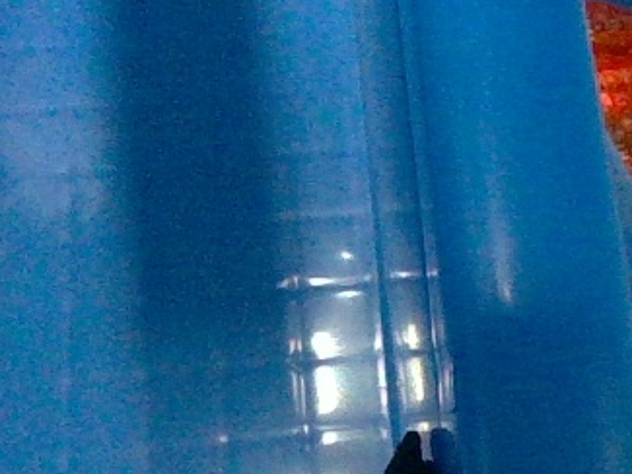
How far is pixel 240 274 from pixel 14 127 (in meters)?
0.08

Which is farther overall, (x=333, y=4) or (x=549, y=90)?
(x=333, y=4)

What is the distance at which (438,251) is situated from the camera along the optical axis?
69mm

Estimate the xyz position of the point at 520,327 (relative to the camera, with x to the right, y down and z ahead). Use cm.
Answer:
(1.7, 0.8, 6.4)

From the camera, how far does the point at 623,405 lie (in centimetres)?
6.2

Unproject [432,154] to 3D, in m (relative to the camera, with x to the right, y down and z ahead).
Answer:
(0.011, -0.008, 0.072)

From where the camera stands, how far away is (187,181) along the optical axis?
9.64 inches

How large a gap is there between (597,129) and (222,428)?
0.17 metres

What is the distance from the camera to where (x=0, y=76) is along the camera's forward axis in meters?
0.26

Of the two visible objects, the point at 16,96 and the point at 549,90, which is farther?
the point at 16,96

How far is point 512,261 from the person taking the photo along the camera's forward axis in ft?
0.21

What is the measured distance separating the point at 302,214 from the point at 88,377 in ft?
0.25

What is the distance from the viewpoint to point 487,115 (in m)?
0.07

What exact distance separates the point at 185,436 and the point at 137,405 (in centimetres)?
1.6

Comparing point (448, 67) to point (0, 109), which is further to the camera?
point (0, 109)

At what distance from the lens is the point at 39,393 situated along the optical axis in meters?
0.23

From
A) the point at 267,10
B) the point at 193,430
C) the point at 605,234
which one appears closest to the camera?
the point at 605,234

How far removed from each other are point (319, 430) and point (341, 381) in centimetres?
1.5

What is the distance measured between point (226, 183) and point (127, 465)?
3.38 inches

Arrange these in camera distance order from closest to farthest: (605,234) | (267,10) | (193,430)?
(605,234)
(193,430)
(267,10)

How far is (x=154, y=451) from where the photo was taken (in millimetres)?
217

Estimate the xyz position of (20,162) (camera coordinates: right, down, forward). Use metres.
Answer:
(-0.086, -0.022, 0.250)

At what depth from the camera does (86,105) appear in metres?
0.26
